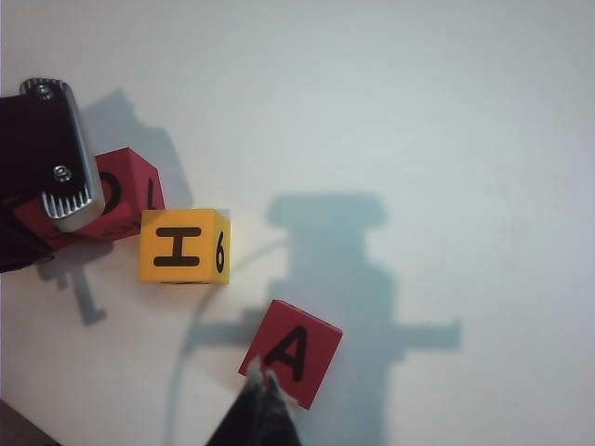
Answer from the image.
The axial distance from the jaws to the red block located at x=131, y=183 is 20.2 centimetres.
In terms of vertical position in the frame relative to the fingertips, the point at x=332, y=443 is further down.
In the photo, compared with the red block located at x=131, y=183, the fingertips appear lower.
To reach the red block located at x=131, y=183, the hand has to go left.
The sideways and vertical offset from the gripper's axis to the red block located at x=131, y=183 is 11.5 centimetres to the left and 5.0 centimetres down.
